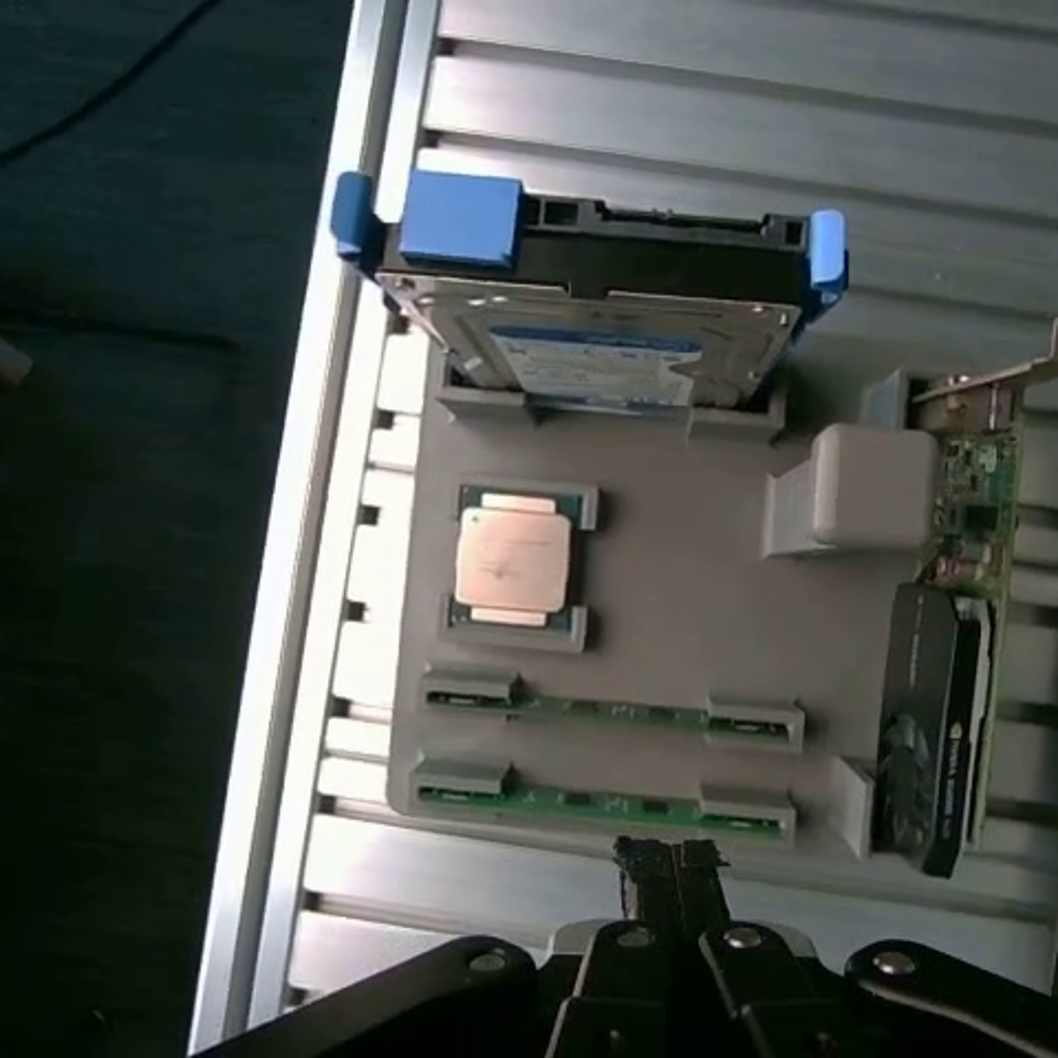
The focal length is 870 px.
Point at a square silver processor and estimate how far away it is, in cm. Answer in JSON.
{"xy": [512, 552], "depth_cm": 33.4}
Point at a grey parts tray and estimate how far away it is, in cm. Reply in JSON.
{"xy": [719, 640], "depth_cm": 34.4}
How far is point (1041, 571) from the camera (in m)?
0.353
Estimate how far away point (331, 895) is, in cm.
35.7
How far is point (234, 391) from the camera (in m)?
1.239
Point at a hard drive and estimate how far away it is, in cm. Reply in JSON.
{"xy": [576, 303], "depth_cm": 20.8}
